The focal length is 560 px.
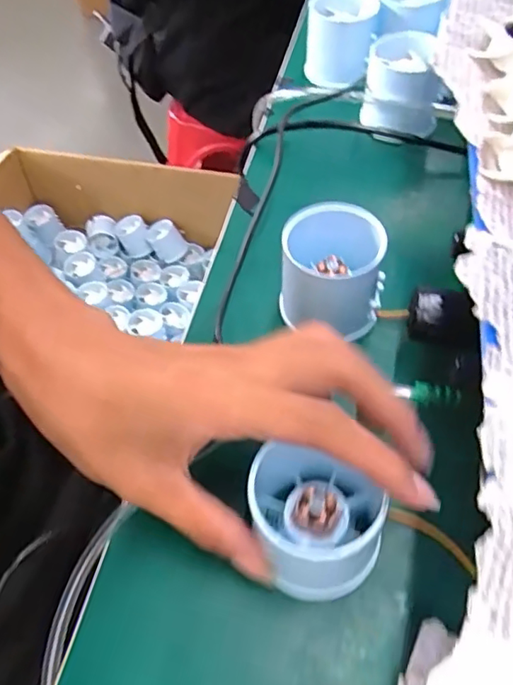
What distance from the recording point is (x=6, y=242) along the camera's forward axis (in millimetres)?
282

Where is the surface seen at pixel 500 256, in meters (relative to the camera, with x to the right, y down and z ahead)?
(0.090, -0.032, 0.206)

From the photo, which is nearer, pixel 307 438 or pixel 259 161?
pixel 307 438

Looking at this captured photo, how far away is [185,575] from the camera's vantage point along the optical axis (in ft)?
0.780

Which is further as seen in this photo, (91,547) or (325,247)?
(325,247)

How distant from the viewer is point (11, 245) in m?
0.282

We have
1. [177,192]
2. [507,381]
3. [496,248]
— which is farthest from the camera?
[177,192]

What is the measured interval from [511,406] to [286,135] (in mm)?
281

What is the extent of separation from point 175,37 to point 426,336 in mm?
802

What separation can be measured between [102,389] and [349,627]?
0.438 ft

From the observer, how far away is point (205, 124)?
36.49 inches

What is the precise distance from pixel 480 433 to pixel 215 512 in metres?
0.105

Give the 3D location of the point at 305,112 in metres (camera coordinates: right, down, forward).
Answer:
(0.033, -0.153, 0.378)

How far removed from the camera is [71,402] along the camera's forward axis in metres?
0.217

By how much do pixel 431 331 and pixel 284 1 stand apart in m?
0.800

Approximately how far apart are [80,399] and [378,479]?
0.373 feet

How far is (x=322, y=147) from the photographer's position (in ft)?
1.283

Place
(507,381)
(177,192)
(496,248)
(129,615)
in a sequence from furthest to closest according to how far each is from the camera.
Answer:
1. (177,192)
2. (129,615)
3. (496,248)
4. (507,381)

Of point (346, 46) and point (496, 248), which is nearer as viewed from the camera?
point (496, 248)

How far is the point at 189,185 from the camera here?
893mm

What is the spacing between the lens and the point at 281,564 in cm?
22.8

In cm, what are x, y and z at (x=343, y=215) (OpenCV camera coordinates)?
(4.4, -6.4, 28.7)

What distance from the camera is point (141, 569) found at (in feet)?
0.789
